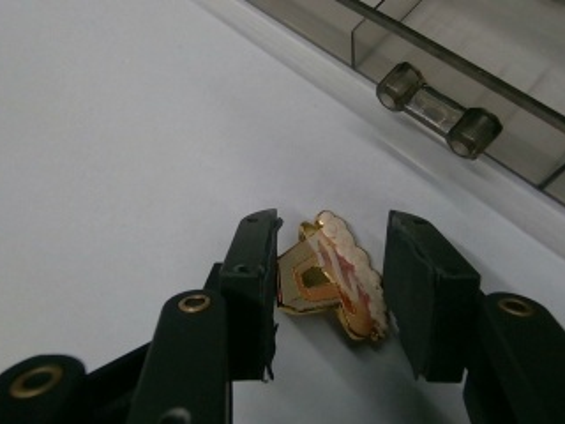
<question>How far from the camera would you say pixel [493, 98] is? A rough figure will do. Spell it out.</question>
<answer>one hundred twenty-one millimetres</answer>
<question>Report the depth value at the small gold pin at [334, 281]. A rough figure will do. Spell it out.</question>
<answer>one hundred six millimetres</answer>
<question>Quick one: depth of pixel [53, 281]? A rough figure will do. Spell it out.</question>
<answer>one hundred twenty-seven millimetres</answer>
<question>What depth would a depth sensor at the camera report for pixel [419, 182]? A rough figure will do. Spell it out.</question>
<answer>one hundred sixteen millimetres</answer>
